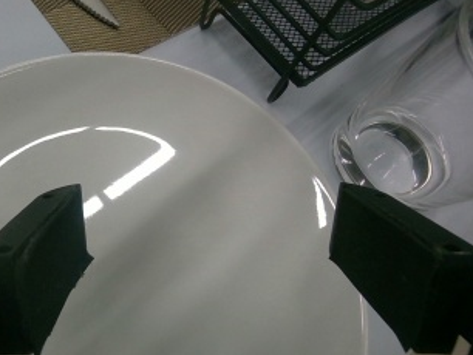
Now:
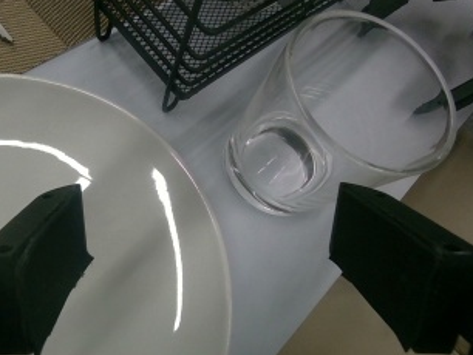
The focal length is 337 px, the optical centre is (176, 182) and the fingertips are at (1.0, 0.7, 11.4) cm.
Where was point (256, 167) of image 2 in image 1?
[366, 162]
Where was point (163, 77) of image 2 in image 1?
[276, 64]
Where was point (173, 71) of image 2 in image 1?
[297, 55]
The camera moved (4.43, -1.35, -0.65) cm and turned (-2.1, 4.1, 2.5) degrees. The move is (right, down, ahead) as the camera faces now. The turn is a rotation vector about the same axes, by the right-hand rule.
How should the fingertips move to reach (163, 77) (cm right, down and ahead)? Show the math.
Same point in image 1: (276, 64)
Lens distortion: small
Corrected for the turn = (276, 64) rotated by (2.1, -4.1, -2.5) degrees = (246, 48)
Shift in x = 246 - 163 = 83 px
Pixels from centre = 246 - 176 = 70 px
Depth = (focal length × move right - pixels from centre × move ahead) / shift = (337 × 4.43 - 70 × (-0.65)) / 83 = (1492.91 - (-45.5)) / 83 = 1538.41 / 83 = 18.5 cm
Right of the camera = (x - centre x) × depth / focal length = (163 - 176) × 18.5 / 337 = -0.7 cm
Down from the camera = (y - centre y) × depth / focal length = (77 - 182) × 18.5 / 337 = -5.8 cm
From the fingertips = (right, down, depth) - fingertips = (-0.7, -5.8, 18.5) - (1.0, 0.7, 11.4) = (-1.7, -6.5, 7.1) cm
Between the fingers? no
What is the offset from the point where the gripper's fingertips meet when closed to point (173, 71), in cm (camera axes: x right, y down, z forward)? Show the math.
Same point in image 1: (297, 55)
Lens distortion: small
Corrected for the turn = (297, 55) rotated by (2.1, -4.1, -2.5) degrees = (266, 39)
Shift in x = 266 - 173 = 93 px
Pixels from centre = 266 - 176 = 90 px
Depth = (focal length × move right - pixels from centre × move ahead) / shift = (337 × 4.43 - 90 × (-0.65)) / 93 = (1492.91 - (-58.5)) / 93 = 1551.41 / 93 = 16.7 cm
Right of the camera = (x - centre x) × depth / focal length = (173 - 176) × 16.7 / 337 = -0.1 cm
Down from the camera = (y - centre y) × depth / focal length = (71 - 182) × 16.7 / 337 = -5.5 cm
From the fingertips = (right, down, depth) - fingertips = (-0.1, -5.5, 16.7) - (1.0, 0.7, 11.4) = (-1.1, -6.2, 5.3) cm
Between the fingers? no
